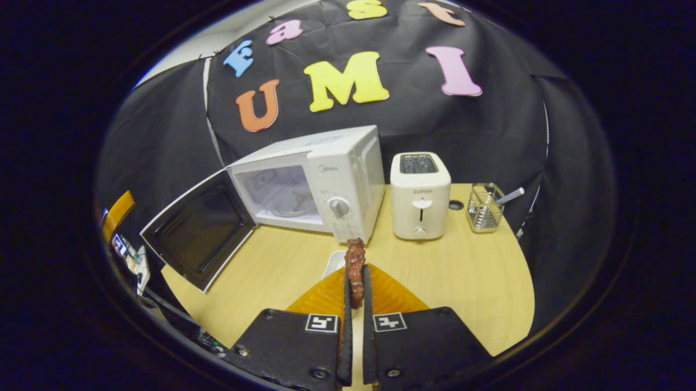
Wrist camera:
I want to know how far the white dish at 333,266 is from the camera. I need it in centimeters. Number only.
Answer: 32.3
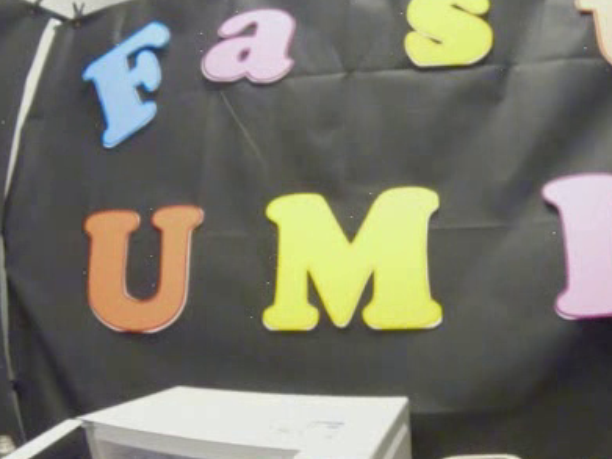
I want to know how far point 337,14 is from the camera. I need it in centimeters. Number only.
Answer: 107.5
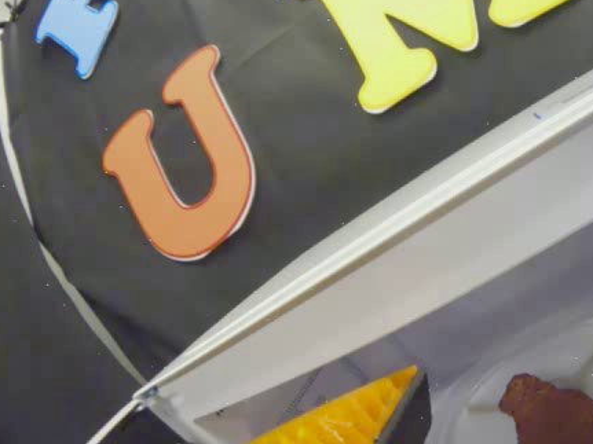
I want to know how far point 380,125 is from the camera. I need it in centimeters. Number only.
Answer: 54.7
